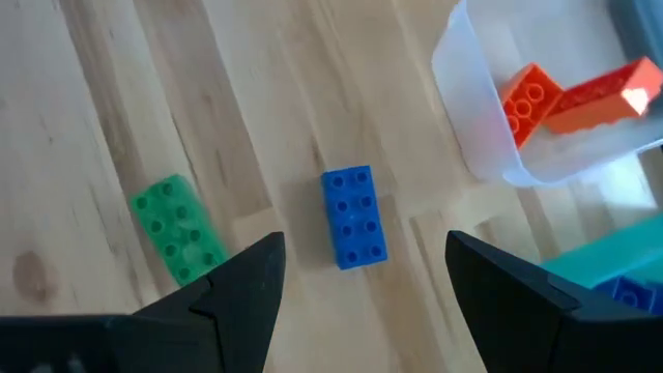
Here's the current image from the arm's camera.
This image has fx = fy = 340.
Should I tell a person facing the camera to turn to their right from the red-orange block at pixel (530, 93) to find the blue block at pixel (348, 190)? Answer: yes
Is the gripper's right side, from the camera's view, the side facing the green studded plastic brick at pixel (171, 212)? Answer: no
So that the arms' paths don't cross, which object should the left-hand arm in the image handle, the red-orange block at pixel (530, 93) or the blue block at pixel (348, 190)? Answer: the blue block
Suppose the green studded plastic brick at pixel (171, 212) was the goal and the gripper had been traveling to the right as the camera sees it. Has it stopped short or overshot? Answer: overshot
